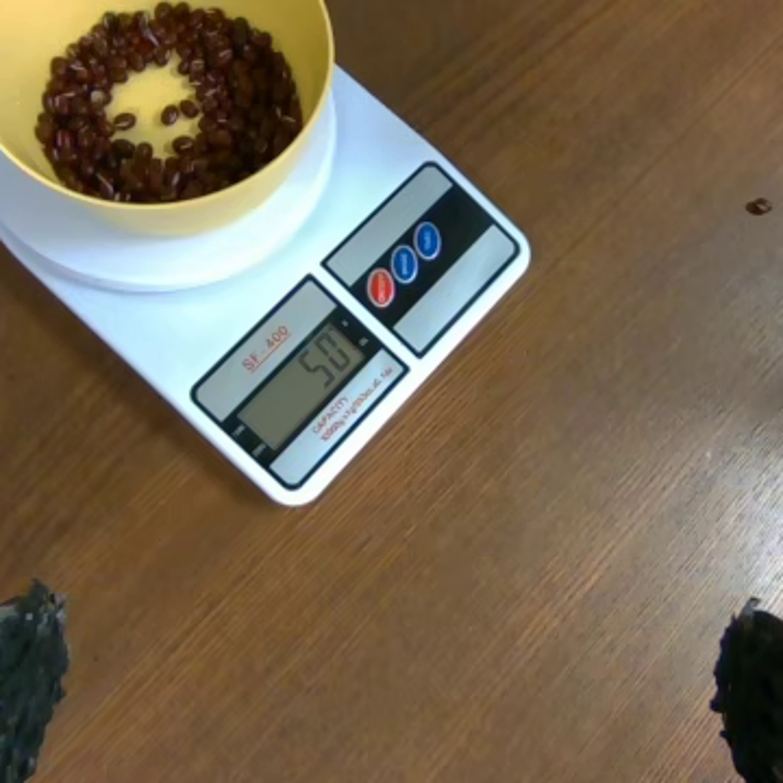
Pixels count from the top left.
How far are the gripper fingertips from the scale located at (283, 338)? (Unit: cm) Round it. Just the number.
20
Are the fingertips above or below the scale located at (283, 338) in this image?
below
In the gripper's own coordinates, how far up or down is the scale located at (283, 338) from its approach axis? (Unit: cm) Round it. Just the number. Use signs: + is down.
3
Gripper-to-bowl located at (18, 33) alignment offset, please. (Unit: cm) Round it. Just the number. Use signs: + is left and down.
13, -8
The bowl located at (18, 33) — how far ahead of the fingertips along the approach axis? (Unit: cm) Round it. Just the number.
20
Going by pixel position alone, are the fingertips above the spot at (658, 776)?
yes
